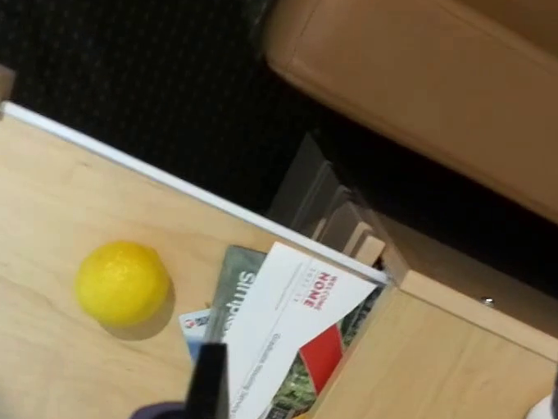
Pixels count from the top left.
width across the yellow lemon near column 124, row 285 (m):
0.071
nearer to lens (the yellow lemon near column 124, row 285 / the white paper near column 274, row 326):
yellow lemon
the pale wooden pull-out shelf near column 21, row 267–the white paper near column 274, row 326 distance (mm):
222
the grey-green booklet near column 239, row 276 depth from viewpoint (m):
0.516
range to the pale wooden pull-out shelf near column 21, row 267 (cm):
51.0
